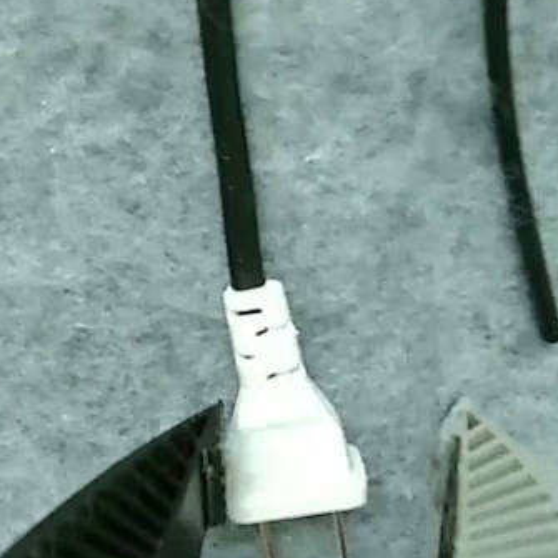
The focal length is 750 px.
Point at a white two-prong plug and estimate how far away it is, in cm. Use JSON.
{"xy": [290, 460], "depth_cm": 12.4}
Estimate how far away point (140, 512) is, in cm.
10.5
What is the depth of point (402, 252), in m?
0.120
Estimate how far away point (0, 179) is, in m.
0.116
